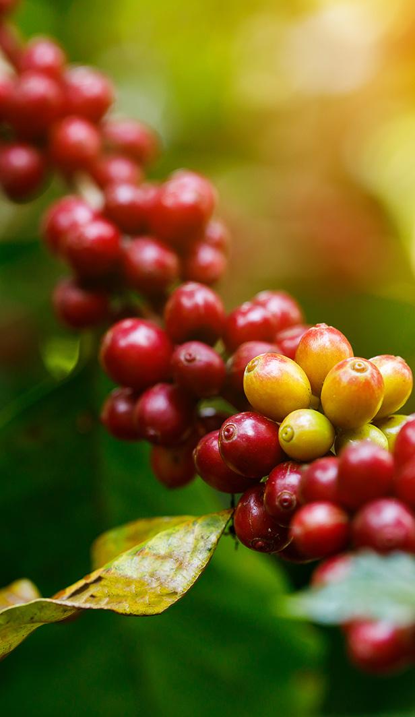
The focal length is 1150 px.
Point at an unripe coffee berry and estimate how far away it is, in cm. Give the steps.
Position in the image: (321, 354)
Edges: (311, 390), (333, 326)
Size in pixels = √((333 − 311)² + (390 − 326)²) = 68 px
Physical size ≈ 1.2 cm
Depth = focal length × physical size / size in pixels = 1150 × 1.2 / 68 = 20.3 cm
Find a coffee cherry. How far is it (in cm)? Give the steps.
Position in the image: (136, 354)
Edges: (105, 334), (169, 373)
Size in pixels = √((169 − 105)² + (373 − 334)²) = 75 px
Physical size ≈ 1.5 cm
Depth = focal length × physical size / size in pixels = 1150 × 1.5 / 75 = 23.0 cm
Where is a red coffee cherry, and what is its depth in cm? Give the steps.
Position in the image: (182, 208)
Edges: (168, 241), (198, 174)
Size in pixels = √((198 − 168)² + (241 − 174)²) = 73 px
Physical size ≈ 1.7 cm
Depth = focal length × physical size / size in pixels = 1150 × 1.7 / 73 = 26.8 cm
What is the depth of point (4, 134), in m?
0.307
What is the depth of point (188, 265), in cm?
26.8
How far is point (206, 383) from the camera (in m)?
0.219
